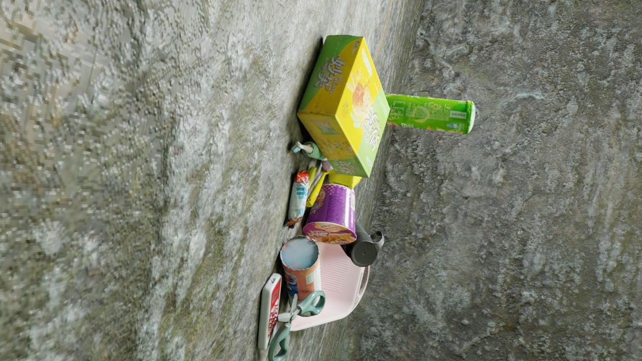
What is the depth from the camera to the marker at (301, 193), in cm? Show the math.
Edge pixels: (310, 166), (291, 228)
Actual size parallel to the image plane ≈ 11.9 cm
Size in the image = sqrt((310 - 291)^2 + (228 - 166)^2) = 65 px
Focal length ≈ 460 px
Distance = focal length * actual size / size in the image = 460 * 11.9 / 65 = 84.2 cm
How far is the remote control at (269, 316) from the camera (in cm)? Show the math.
Edge pixels: (273, 273), (265, 350)
Actual size parallel to the image plane ≈ 13.2 cm
Size in the image = sqrt((273 - 265)^2 + (350 - 273)^2) = 77 px
Distance = focal length * actual size / size in the image = 460 * 13.2 / 77 = 78.9 cm
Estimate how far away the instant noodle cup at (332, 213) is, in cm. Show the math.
Edge pixels: (329, 183), (329, 243)
Actual size parallel to the image plane ≈ 12.5 cm
Size in the image = 243 - 183 = 60 px
Distance = focal length * actual size / size in the image = 460 * 12.5 / 60 = 95.8 cm
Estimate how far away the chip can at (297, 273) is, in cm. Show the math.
Edge pixels: (293, 237), (306, 297)
Actual size parallel to the image plane ≈ 11.7 cm
Size in the image = sqrt((306 - 293)^2 + (297 - 237)^2) = 61 px
Distance = focal length * actual size / size in the image = 460 * 11.7 / 61 = 88.2 cm
